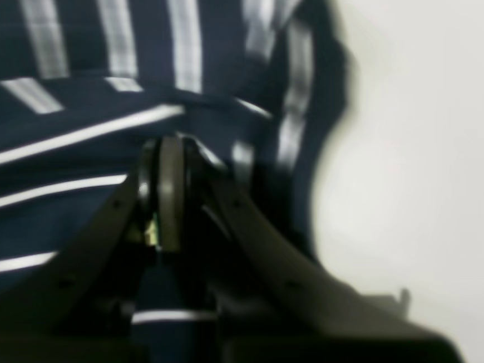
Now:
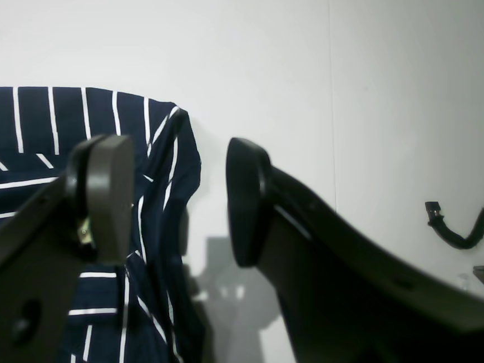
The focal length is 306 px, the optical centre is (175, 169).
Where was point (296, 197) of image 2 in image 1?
on the gripper
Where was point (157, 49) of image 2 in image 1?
out of view
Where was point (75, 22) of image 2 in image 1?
out of view
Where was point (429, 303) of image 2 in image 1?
on the gripper
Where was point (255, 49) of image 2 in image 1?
out of view
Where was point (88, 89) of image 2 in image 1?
out of view
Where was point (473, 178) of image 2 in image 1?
out of view
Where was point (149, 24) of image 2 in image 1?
out of view
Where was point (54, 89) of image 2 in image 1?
out of view
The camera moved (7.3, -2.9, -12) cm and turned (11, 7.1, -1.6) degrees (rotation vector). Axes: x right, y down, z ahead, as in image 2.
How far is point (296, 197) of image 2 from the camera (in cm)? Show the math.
In image 1: it moves with the camera, so can't triangulate
Depth: about 8.0 cm
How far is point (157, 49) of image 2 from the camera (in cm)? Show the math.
In image 1: out of view, so can't triangulate
Depth: about 29.4 cm
